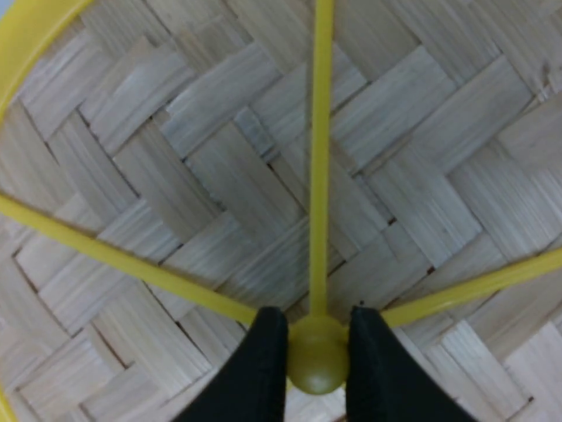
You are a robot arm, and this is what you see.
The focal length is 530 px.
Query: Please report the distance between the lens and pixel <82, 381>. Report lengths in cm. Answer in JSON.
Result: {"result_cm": 15.0}
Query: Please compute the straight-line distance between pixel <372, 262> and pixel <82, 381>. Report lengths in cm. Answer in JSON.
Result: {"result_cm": 8.7}
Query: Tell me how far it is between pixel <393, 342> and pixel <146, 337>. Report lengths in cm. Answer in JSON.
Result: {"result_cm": 7.6}
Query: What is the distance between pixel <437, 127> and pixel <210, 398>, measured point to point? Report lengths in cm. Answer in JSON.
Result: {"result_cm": 8.8}
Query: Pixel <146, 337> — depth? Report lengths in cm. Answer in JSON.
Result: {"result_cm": 14.5}
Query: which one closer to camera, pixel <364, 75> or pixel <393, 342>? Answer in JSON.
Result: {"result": "pixel <393, 342>"}
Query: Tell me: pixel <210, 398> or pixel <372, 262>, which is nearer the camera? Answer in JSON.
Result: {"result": "pixel <210, 398>"}
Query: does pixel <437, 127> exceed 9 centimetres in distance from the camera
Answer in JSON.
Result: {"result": true}
